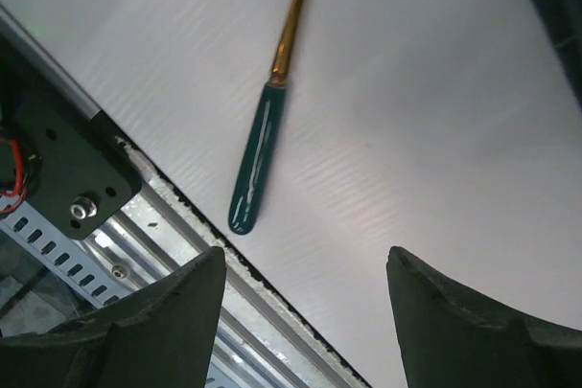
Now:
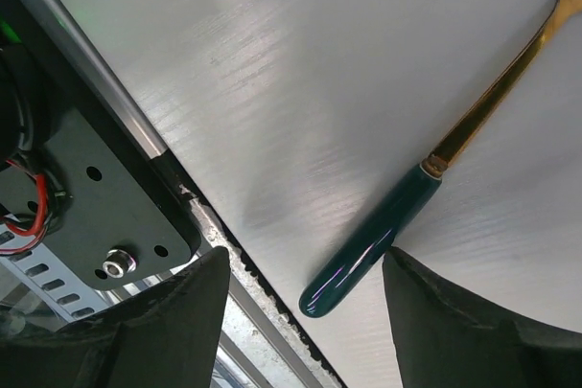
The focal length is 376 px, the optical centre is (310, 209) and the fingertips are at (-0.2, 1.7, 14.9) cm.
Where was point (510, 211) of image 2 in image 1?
[347, 98]
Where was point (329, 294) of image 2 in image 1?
[246, 209]
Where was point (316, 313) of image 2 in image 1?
[243, 230]
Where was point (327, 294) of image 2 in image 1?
[244, 209]
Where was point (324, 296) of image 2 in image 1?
[243, 212]
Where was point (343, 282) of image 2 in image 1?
[251, 194]
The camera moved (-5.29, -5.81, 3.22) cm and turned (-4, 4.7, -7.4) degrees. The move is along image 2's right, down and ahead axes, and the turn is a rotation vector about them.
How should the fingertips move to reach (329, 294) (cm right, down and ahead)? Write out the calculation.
Same point in image 1: (246, 209)
Lens distortion: small
Without the rotation = (246, 209) rotated by (4, -4.7, 7.4) degrees = (216, 172)
Parallax in y = 172 - 294 = -122 px
Pixels from centre = 172 - 209 = -37 px
Depth = (focal length × move down - pixels from centre × move ahead) / parallax = (376 × (-5.81) - (-37) × 3.22) / (-122) = (-2184.56 - (-119.14)) / (-122) = -2065.42 / (-122) = 16.9 cm
Right of the camera = (x - centre x) × depth / focal length = (329 - 310) × 16.9 / 376 = 0.9 cm
Down from the camera = (y - centre y) × depth / focal length = (294 - 209) × 16.9 / 376 = 3.8 cm
Offset = (right, down, depth) - fingertips = (0.9, 3.8, 16.9) - (-0.2, 1.7, 14.9) = (1.1, 2.1, 2.0) cm
Between the fingers? no
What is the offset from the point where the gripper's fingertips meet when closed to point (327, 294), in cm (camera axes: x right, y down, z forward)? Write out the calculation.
Same point in image 1: (244, 209)
Lens distortion: small
Without the rotation = (244, 209) rotated by (4, -4.7, 7.4) degrees = (214, 172)
Parallax in y = 172 - 294 = -122 px
Pixels from centre = 172 - 209 = -37 px
Depth = (focal length × move down - pixels from centre × move ahead) / parallax = (376 × (-5.81) - (-37) × 3.22) / (-122) = (-2184.56 - (-119.14)) / (-122) = -2065.42 / (-122) = 16.9 cm
Right of the camera = (x - centre x) × depth / focal length = (327 - 310) × 16.9 / 376 = 0.8 cm
Down from the camera = (y - centre y) × depth / focal length = (294 - 209) × 16.9 / 376 = 3.8 cm
Offset = (right, down, depth) - fingertips = (0.8, 3.8, 16.9) - (-0.2, 1.7, 14.9) = (1.0, 2.1, 2.0) cm
Between the fingers? no
